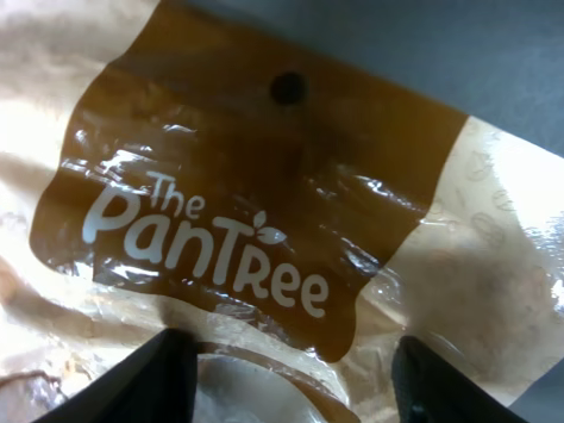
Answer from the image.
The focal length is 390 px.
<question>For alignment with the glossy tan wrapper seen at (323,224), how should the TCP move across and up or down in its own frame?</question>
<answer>Right 7mm and up 33mm.</answer>
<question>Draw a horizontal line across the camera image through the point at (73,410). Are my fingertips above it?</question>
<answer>Yes.</answer>
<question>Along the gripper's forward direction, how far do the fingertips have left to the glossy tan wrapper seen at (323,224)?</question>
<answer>5mm.</answer>
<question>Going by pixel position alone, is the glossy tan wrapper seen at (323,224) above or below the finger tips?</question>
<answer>Above.</answer>
